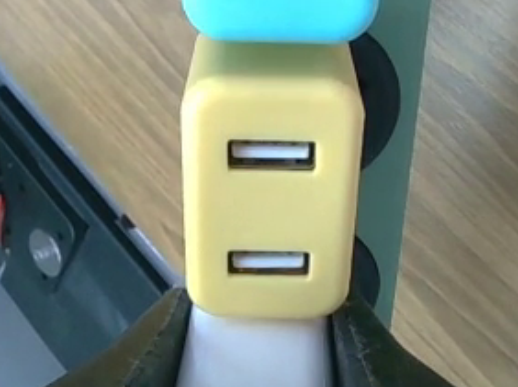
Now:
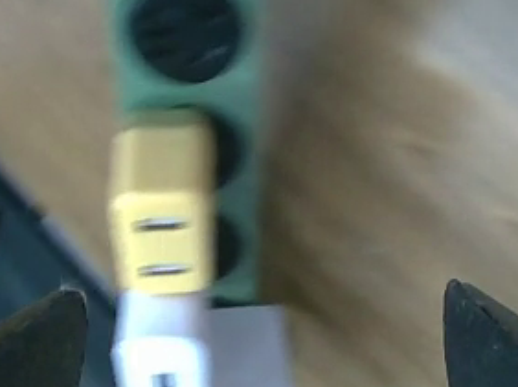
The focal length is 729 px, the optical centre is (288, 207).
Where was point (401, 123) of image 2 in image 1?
out of view
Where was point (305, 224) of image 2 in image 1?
[476, 302]
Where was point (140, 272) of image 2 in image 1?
moved
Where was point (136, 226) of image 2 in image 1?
moved
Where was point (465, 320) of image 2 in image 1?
on the gripper
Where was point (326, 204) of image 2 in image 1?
[507, 285]
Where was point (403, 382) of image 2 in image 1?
out of view
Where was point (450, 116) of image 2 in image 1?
out of view
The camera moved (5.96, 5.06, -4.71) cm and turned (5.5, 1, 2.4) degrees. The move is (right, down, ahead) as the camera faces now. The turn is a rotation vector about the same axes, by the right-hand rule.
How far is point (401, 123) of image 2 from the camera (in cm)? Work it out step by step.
In image 1: out of view, so can't triangulate
Estimated depth ~ 27.2 cm
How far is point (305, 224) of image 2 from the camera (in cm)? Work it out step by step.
In image 1: (476, 302)
Lens distortion: small
Corrected for the turn = (476, 302) rotated by (-5.5, -1, -2.4) degrees = (471, 366)
Disparity in x = 471 - 305 = 166 px
Pixels from centre = 471 - 288 = 183 px
Depth = (focal length * move right - pixels from centre * move ahead) / disparity = (729 * 5.96 - 183 * (-4.71)) / 166 = (4344.84 - (-861.93)) / 166 = 5206.77 / 166 = 31.4 cm
